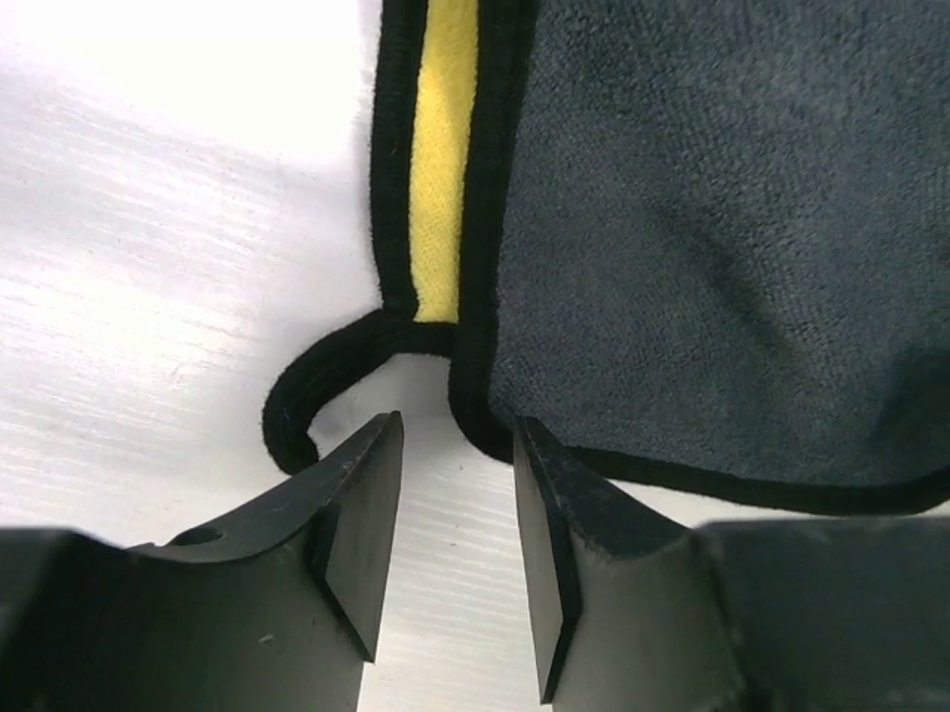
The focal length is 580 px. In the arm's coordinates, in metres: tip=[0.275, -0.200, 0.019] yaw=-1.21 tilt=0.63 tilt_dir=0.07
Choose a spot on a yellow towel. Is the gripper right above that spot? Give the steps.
Yellow towel: pixel (443, 165)
Where the gripper would land: (452, 420)
Gap right in the picture ≈ -0.001 m
Gap up in the picture ≈ 0.065 m
Picture right, in the arm's axes = (cos(yaw), sin(yaw)) = (cos(-1.21), sin(-1.21)) = (0.353, -0.936)
Picture up, in the arm's axes = (-sin(yaw), cos(yaw)) = (0.936, 0.353)
Move = gap right · picture right + gap up · picture up = -0.001 · (0.353, -0.936) + 0.065 · (0.936, 0.353) = (0.060, 0.024) m
New position = tip + move = (0.275, -0.200) + (0.060, 0.024) = (0.335, -0.176) m
Distance to move = √(0.060² + 0.024²) = 0.065 m
Lined up (within 0.02 m)? 0.065 ≥ 0.02, so no
